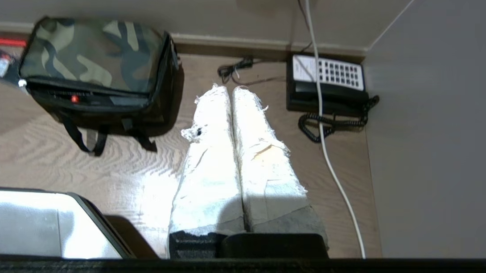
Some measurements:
I need the length of the camouflage fabric. (in mm) Just the number.
Answer: 304
Depth reading at the camouflage fabric in mm? Just the number.
Answer: 661
